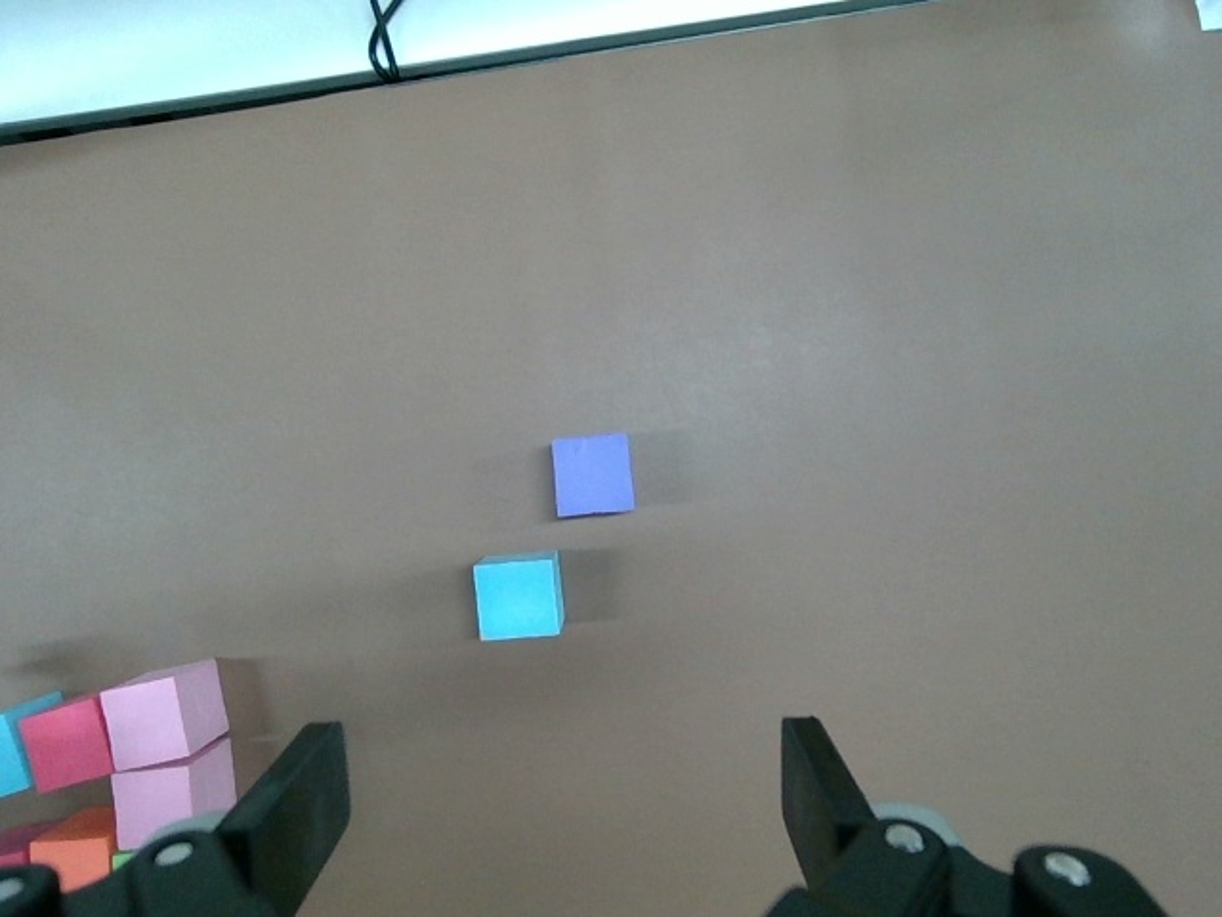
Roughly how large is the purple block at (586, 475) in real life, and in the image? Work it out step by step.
Real size: about 5.8 cm
Edges: (554, 479), (630, 471)
Apparent size = sqrt((630 - 554)^2 + (479 - 471)^2) = 76 px
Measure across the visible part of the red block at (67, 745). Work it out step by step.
Real size: about 6.1 cm
Edges: (57, 707), (78, 782)
Apparent size = sqrt((78 - 57)^2 + (782 - 707)^2) = 78 px
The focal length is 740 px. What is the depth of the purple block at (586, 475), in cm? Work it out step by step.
Depth = focal length * real size / apparent size = 740 * 5.8 / 76 = 56.5 cm
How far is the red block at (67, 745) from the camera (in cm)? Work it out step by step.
Depth = focal length * real size / apparent size = 740 * 6.1 / 78 = 57.9 cm
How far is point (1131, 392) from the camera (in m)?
0.617
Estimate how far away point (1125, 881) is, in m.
0.095
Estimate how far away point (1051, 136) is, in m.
0.618
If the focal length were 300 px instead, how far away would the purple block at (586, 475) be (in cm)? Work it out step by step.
Depth = focal length * real size / apparent size = 300 * 5.8 / 76 = 22.9 cm
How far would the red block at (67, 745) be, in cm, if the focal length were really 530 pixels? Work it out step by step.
Depth = focal length * real size / apparent size = 530 * 6.1 / 78 = 41.4 cm
